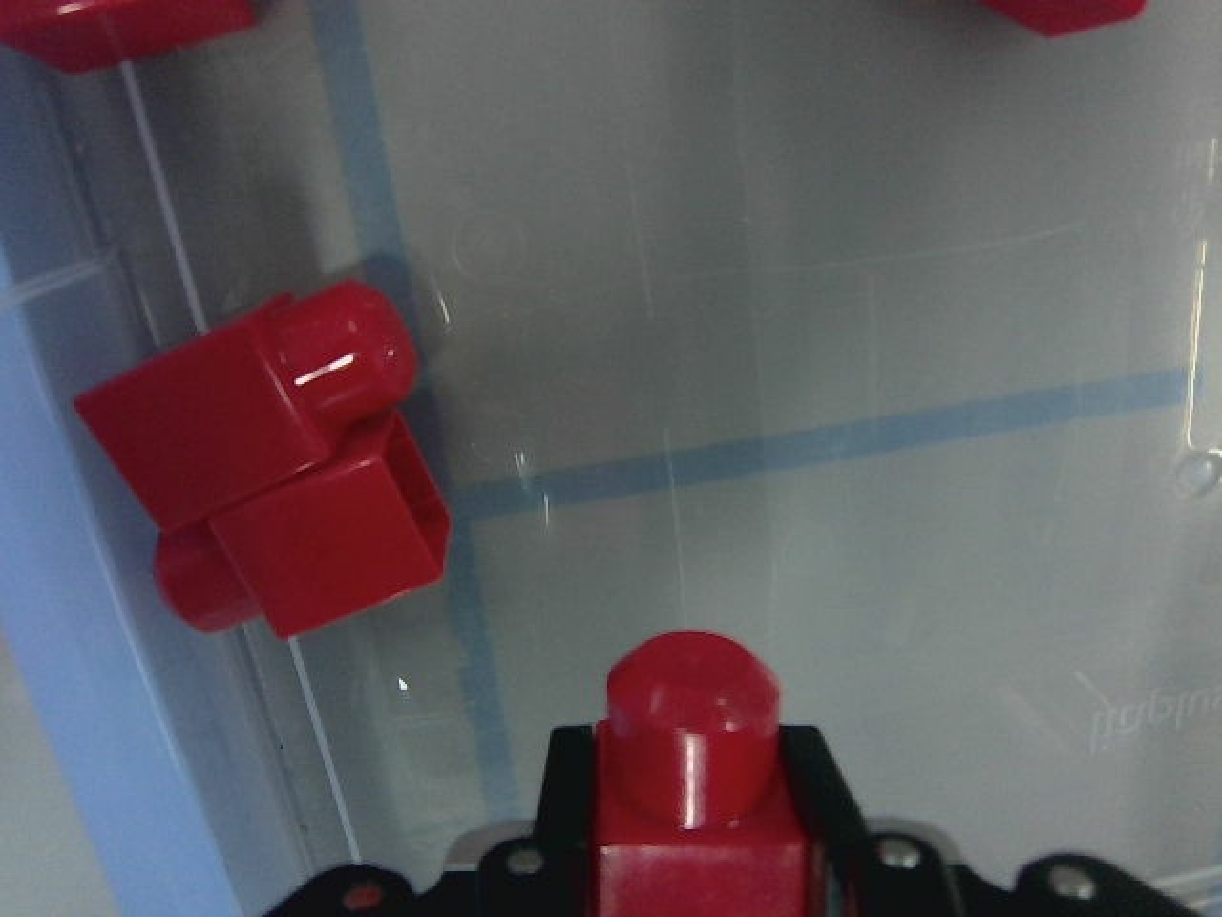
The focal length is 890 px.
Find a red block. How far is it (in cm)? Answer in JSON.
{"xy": [697, 830], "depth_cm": 12.3}
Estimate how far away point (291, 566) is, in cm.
17.9
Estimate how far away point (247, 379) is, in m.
0.17
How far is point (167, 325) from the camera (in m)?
0.20
